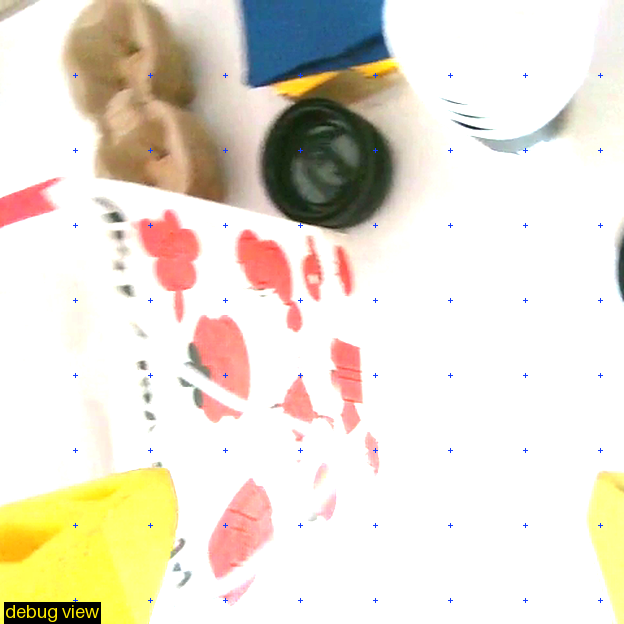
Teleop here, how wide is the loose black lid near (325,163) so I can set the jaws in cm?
10.0 centimeters.

